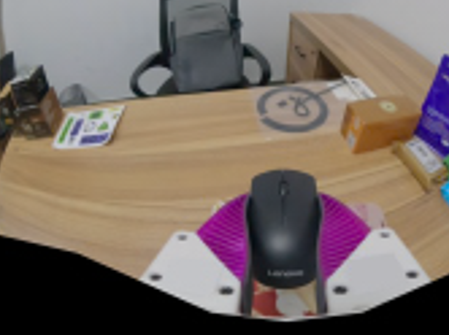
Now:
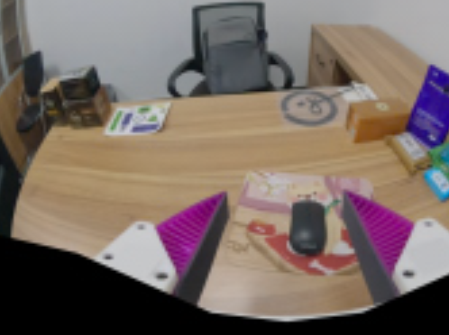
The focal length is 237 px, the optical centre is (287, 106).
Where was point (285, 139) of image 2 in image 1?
[264, 152]
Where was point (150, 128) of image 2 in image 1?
[99, 139]
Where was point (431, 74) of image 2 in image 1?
[446, 66]
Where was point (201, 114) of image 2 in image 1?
[157, 120]
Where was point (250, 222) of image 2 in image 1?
hidden
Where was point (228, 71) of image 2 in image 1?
[197, 65]
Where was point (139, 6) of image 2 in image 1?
out of view
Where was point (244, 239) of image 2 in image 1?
hidden
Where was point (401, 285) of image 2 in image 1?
on the gripper
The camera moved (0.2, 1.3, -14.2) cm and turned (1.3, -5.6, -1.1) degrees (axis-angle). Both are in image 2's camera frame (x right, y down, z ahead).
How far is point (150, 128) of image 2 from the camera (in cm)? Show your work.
Match in image 1: (99, 139)
Lens distortion: too large to triangulate
Depth by eye ≈ 55.6 cm
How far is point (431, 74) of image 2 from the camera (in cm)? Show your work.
Match in image 1: (446, 66)
Lens distortion: too large to triangulate
Depth by eye ≈ 51.1 cm
